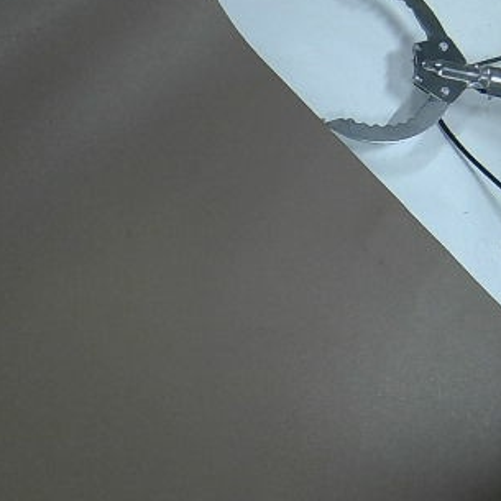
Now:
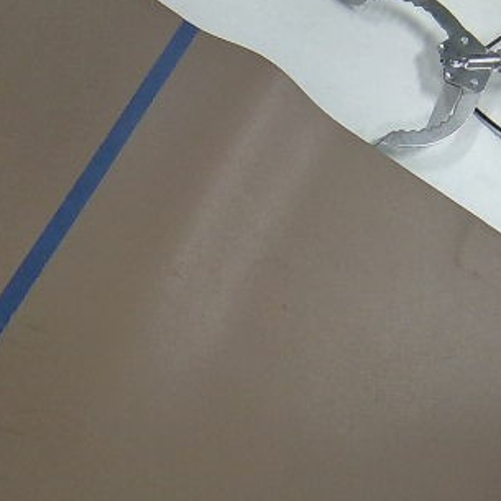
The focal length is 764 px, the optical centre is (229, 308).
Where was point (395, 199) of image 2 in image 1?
[302, 152]
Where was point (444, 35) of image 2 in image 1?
[422, 36]
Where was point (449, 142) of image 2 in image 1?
[404, 149]
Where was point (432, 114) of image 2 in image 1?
[393, 115]
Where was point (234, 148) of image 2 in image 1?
[116, 40]
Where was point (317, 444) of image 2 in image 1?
[124, 407]
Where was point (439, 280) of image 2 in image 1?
[334, 257]
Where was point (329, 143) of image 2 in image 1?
[237, 69]
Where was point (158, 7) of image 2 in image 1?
out of view
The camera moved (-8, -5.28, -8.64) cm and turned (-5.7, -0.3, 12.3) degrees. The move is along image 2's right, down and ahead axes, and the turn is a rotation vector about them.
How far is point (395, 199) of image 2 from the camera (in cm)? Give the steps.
In image 1: (302, 152)
Lens distortion: small
Without the rotation = (302, 152) rotated by (5.7, 0.3, -12.3) degrees = (264, 59)
Disparity in y = 59 - 199 = -140 px
Pixels from centre = 59 - 308 = -249 px
Depth = (focal length * move down - pixels from centre * move ahead) / disparity = (764 * (-5.28) - (-249) * (-8.64)) / (-140) = (-4033.92 - 2151.36) / (-140) = -6185.28 / (-140) = 44.2 cm
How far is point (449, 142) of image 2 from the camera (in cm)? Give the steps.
In image 1: (404, 149)
Lens distortion: small
Without the rotation = (404, 149) rotated by (5.7, 0.3, -12.3) degrees = (366, 33)
Disparity in y = 33 - 142 = -109 px
Pixels from centre = 33 - 308 = -275 px
Depth = (focal length * move down - pixels from centre * move ahead) / disparity = (764 * (-5.28) - (-275) * (-8.64)) / (-109) = (-4033.92 - 2376) / (-109) = -6409.92 / (-109) = 58.8 cm
